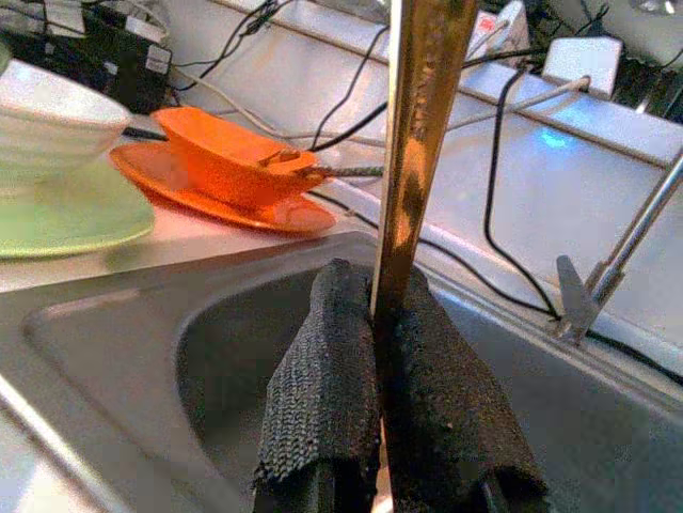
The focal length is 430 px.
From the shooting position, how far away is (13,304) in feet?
0.597

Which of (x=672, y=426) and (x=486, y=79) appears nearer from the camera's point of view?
(x=672, y=426)

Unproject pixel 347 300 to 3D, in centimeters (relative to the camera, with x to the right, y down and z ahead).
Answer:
(0.1, 0.9, 7.7)

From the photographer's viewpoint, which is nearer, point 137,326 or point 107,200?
point 137,326

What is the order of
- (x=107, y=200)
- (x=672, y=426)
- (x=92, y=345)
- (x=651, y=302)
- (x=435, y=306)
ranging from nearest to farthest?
1. (x=435, y=306)
2. (x=92, y=345)
3. (x=107, y=200)
4. (x=672, y=426)
5. (x=651, y=302)

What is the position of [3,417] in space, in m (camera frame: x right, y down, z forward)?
(-0.107, 0.052, 0.135)

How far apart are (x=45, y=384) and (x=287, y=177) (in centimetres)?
26.5

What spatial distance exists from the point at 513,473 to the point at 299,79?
2.019ft

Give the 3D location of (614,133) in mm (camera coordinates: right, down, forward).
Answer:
(282, -123, 438)

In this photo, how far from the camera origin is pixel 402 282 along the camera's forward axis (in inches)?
2.93

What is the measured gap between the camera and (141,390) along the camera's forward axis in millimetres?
168

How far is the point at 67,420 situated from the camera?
141 millimetres

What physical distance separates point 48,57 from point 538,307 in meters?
0.727

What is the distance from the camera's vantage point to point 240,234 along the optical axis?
1.226 feet

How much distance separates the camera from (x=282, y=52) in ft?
1.997

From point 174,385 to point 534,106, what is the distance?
450mm

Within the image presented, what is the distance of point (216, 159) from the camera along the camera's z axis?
0.367m

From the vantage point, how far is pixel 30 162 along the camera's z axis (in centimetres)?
23.2

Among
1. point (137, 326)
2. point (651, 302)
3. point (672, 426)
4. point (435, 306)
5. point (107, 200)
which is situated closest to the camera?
point (435, 306)

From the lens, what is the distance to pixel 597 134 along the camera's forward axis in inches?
17.58

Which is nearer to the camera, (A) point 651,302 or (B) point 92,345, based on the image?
(B) point 92,345

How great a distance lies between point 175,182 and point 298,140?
0.234 meters
